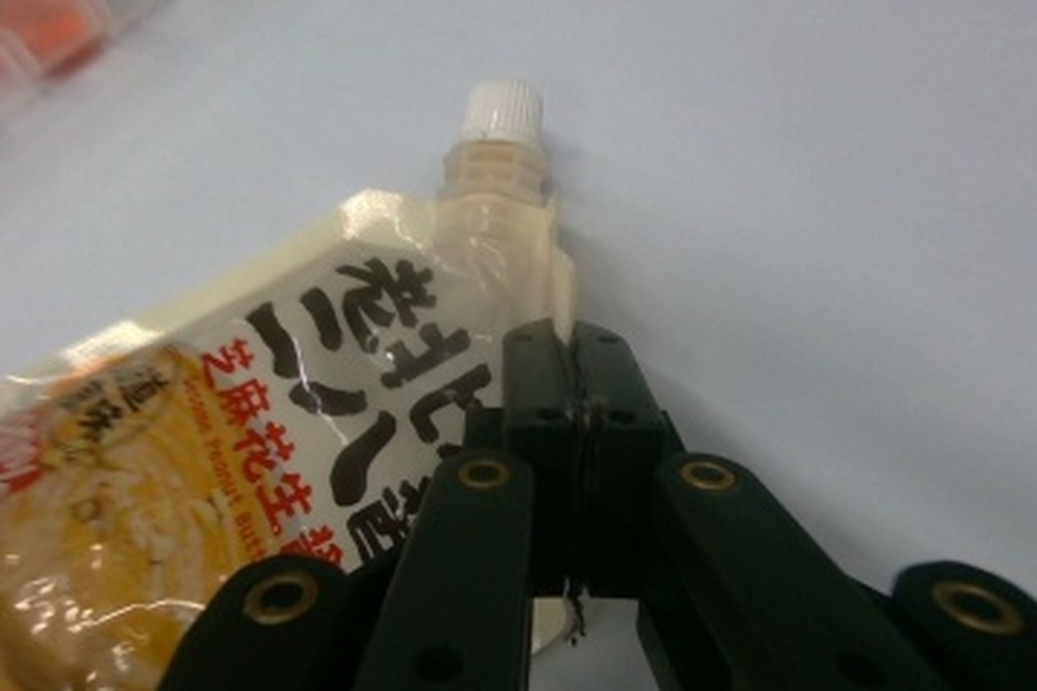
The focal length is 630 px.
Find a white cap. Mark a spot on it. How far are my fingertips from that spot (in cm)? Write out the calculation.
Where the fingertips would meet: at (545, 382), depth ≈ 11.2 cm
White cap: at (504, 119), depth ≈ 13.1 cm
Ahead = object depth − fingertip depth = 13.1 − 11.2 = 1.9 cm
Right of the fingertips ≈ -0.7 cm
Down from the fingertips ≈ -5.4 cm
Distance = √(ahead² + right² + down²) = √(1.9² + (-0.7)² + (-5.4)²) = 5.8 cm
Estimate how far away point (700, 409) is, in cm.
11.8
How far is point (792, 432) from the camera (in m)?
0.115
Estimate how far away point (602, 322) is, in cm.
12.9
